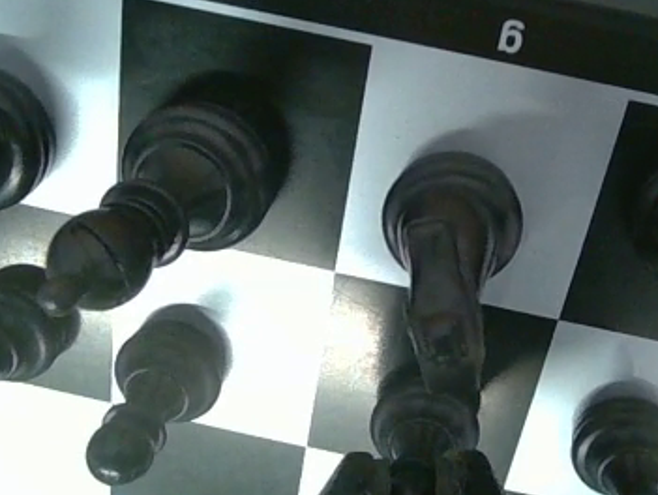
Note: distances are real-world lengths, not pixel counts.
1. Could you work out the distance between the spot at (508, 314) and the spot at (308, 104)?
3.9 centimetres
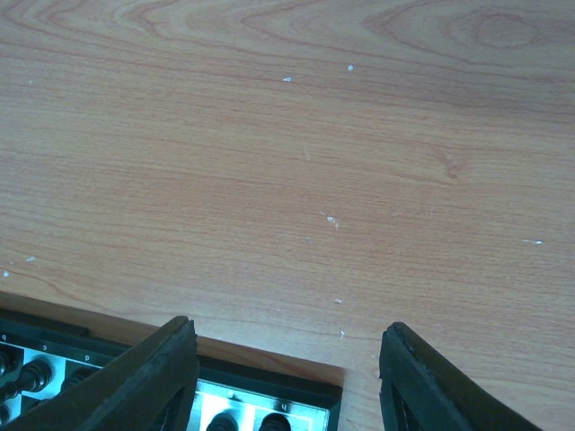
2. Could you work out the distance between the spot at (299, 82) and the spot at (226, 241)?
10.2 centimetres
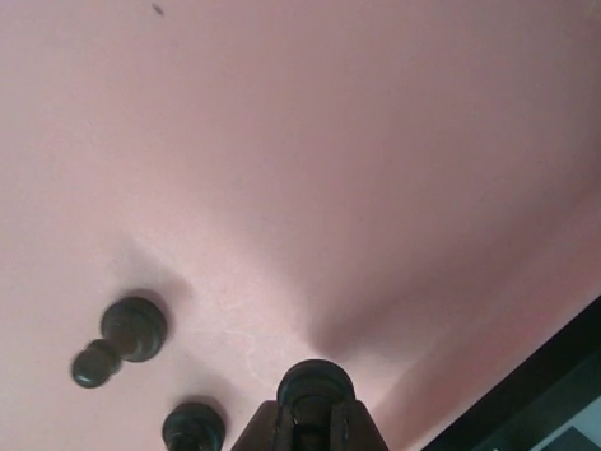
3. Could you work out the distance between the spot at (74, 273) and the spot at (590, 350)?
11.1 centimetres
